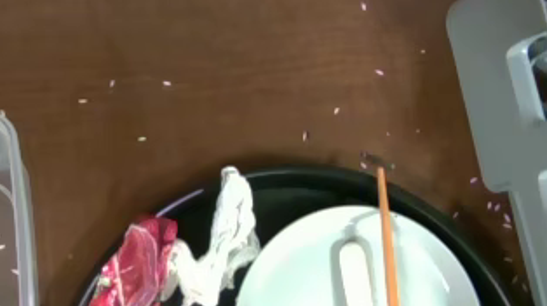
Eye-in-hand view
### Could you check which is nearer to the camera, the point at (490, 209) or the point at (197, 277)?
The point at (197, 277)

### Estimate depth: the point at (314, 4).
About 19.9 inches

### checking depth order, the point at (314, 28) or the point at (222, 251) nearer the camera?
The point at (222, 251)

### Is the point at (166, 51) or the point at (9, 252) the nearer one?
The point at (9, 252)

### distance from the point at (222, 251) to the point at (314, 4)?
About 9.2 inches

